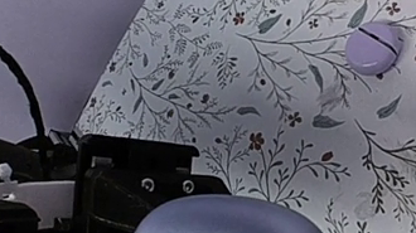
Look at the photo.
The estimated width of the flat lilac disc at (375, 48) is 5.4 cm.
